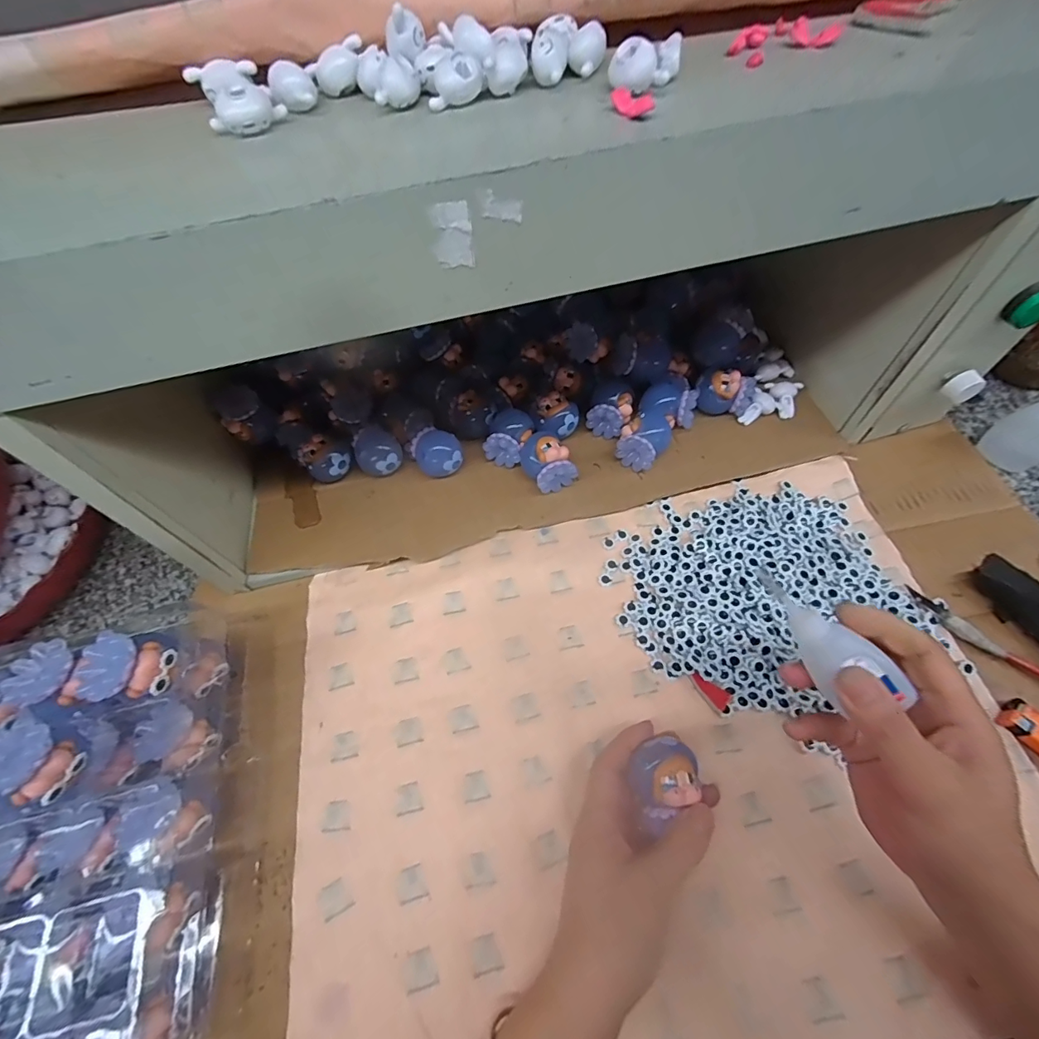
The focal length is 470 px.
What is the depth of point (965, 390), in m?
0.379
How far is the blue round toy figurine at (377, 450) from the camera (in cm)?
44.0
